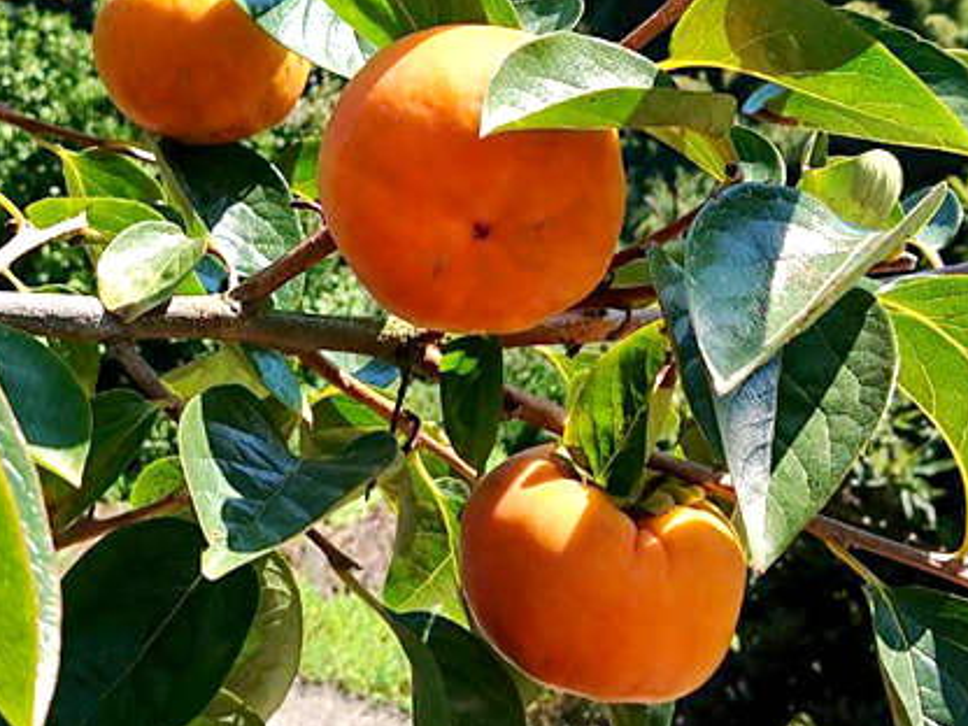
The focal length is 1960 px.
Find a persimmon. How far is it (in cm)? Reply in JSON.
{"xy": [464, 191], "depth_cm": 42.8}
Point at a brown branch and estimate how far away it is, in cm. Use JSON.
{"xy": [899, 554], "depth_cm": 53.9}
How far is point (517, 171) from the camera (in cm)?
42.6
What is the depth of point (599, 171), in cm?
43.6
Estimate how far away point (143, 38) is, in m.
0.59
